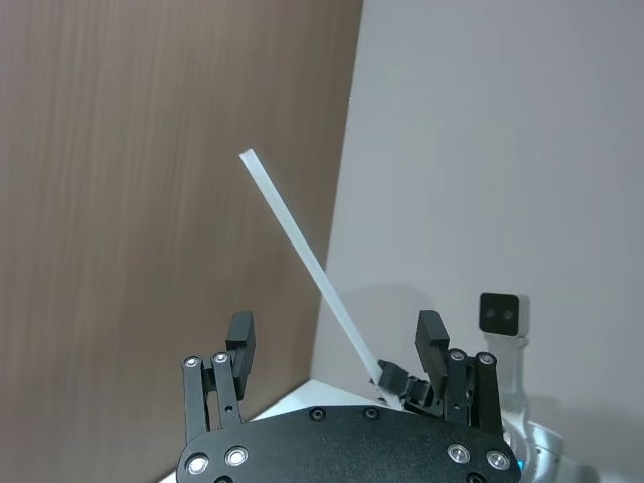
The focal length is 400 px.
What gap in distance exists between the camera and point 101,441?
0.432 metres

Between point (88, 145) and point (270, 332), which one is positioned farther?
point (270, 332)

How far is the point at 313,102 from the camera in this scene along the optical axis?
2.347 feet

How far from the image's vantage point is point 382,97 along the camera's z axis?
80.3 centimetres

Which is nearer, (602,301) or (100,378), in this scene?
(100,378)

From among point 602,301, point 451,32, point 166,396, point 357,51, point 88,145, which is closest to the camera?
point 88,145

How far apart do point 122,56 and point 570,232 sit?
689mm

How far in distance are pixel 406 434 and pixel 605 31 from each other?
760mm

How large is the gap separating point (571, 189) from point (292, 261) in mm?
495

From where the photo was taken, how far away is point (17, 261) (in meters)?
0.327

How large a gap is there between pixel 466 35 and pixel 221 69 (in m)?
0.476

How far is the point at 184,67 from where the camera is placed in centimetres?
44.8

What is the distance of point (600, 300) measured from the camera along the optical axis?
2.105 feet

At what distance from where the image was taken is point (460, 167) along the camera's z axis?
0.738 metres

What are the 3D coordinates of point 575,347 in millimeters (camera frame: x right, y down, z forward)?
(430, 177, 665)

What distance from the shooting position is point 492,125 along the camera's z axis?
70.6cm

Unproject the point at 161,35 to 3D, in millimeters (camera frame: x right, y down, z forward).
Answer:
(-168, -219, 414)
